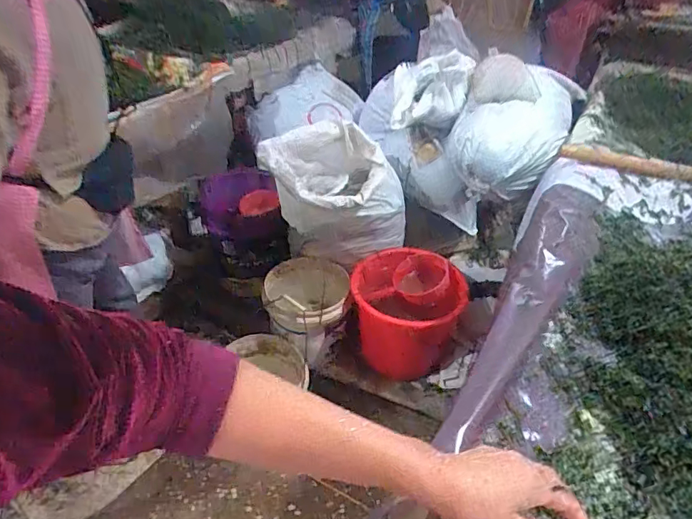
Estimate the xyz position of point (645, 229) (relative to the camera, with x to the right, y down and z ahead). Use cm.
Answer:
(69.5, -7.0, 113.4)

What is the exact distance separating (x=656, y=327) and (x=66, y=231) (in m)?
1.09

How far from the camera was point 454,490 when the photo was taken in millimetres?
374

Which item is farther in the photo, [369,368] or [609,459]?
[369,368]

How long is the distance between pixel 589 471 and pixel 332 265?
107.5 centimetres

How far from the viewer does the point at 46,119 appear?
86.0 cm

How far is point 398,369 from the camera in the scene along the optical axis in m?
1.56

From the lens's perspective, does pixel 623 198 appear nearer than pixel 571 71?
Yes

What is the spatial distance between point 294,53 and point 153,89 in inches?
19.87

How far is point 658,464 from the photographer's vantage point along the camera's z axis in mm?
648

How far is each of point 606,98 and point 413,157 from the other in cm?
72.8

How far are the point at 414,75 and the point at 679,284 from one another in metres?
1.24

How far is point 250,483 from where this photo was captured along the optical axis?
143.7cm

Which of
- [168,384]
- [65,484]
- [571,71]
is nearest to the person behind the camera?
[168,384]

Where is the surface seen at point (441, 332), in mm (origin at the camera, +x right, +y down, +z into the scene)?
(295, 227, 1516)

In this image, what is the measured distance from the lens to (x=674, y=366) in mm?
754

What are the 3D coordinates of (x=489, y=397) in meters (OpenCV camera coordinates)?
(0.206, 0.199, 0.704)

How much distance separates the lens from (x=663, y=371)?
756mm

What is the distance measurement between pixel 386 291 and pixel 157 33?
1046 mm

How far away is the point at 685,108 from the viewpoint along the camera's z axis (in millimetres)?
1584

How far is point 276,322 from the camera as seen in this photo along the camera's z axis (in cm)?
150.8

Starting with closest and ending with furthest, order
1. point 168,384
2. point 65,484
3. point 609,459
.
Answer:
1. point 168,384
2. point 609,459
3. point 65,484

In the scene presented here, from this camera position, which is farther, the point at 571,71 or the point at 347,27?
the point at 571,71
